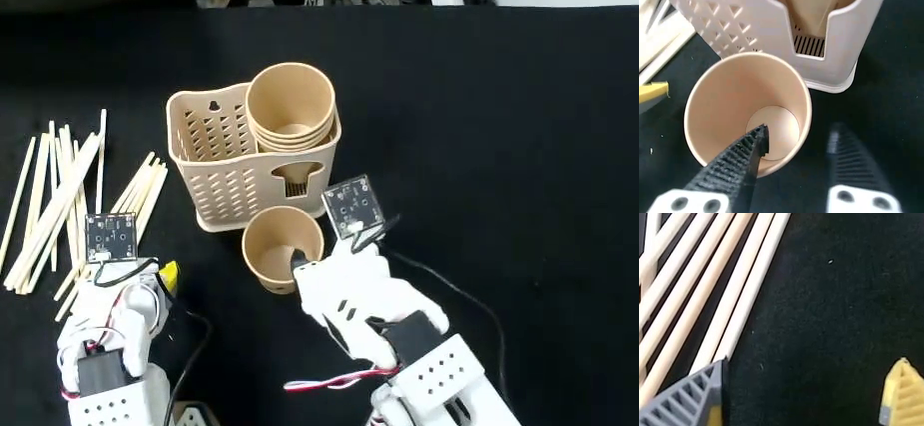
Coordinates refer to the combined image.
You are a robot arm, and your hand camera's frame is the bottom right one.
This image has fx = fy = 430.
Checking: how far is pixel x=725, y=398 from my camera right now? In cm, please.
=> 12.2
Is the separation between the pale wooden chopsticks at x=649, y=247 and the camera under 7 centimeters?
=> no
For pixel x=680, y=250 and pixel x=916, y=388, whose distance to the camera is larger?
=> pixel x=680, y=250
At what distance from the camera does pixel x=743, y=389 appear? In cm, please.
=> 15.6
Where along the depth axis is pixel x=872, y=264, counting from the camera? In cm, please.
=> 16.6
